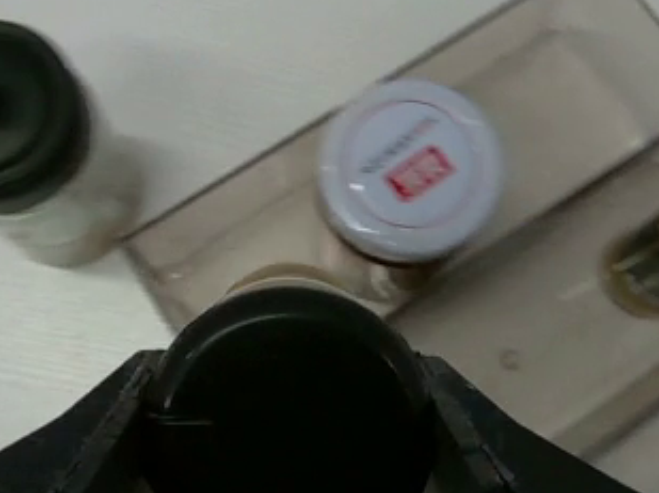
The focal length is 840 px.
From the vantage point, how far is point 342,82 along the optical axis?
0.390 meters

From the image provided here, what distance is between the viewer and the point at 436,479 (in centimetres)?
11.8

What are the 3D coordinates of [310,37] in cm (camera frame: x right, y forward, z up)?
(-0.9, 39.5, 9.8)

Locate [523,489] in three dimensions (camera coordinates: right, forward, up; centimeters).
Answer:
(1.9, 8.5, -2.4)

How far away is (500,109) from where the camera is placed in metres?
0.389

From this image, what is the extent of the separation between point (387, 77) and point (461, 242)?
0.454 feet

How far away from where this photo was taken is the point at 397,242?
0.274 m

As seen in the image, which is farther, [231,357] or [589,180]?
[589,180]

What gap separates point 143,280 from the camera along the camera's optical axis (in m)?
0.362

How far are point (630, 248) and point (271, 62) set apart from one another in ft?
0.582

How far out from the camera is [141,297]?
364mm

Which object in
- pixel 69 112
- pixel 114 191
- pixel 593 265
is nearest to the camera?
pixel 69 112

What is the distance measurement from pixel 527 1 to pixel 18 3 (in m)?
0.234

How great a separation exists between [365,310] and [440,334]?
0.240 metres

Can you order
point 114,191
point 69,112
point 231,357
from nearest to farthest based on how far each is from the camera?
point 231,357
point 69,112
point 114,191

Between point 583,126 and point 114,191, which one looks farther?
point 583,126

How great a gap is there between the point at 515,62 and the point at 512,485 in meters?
0.334

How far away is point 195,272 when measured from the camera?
1.201 feet

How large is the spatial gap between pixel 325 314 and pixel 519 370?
25.5 cm

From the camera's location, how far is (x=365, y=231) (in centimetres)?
27.5

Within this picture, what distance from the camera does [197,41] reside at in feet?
1.285

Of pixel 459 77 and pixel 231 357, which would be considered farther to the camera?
pixel 459 77

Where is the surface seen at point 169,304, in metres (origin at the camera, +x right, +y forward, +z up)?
(-0.069, 0.357, -0.025)
